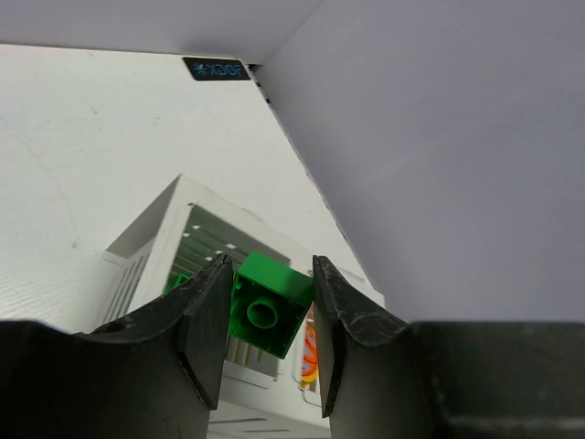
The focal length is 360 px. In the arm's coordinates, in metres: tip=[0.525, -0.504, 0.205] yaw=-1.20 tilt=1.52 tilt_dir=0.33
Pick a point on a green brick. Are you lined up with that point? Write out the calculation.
Green brick: at (266, 315)
Where the gripper would land if lowered straight down: (272, 263)
Gap right in the picture: about 0.007 m
Gap up in the picture: about -0.019 m
Picture right, in the arm's axes = (cos(yaw), sin(yaw)) = (cos(-1.20), sin(-1.20)) = (0.362, -0.932)
Picture up, in the arm's axes = (-sin(yaw), cos(yaw)) = (0.932, 0.362)
Move = gap right * picture right + gap up * picture up = 0.007 * (0.362, -0.932) + (-0.019) * (0.932, 0.362) = (-0.015, -0.013) m
Goal = tip + move = (0.525, -0.504) + (-0.015, -0.013) = (0.510, -0.517) m
Length of the move = sqrt((-0.015)^2 + (-0.013)^2) = 0.01985 m
Lined up (within 0.02 m)? 0.01985 < 0.02, so yes
